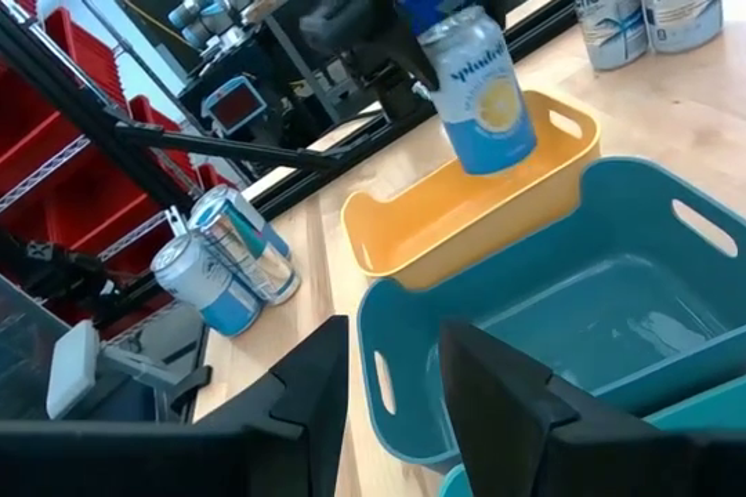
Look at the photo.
<question>Is the blue bin seen at x=641, y=309 sitting left or right of the fingertips?</question>
<answer>right</answer>
<question>Left or right: where is the can seen at x=192, y=275 relative to the jaws?</question>
<answer>left</answer>
<question>Going 20 centimetres along the direction the fingers point: short of the can seen at x=192, y=275 still?</question>
<answer>yes</answer>
<question>How far ahead of the fingertips is the blue bin seen at x=641, y=309, measured along the gripper's pointing direction? I need it in cm. Roughly is fine.</question>
<answer>16</answer>
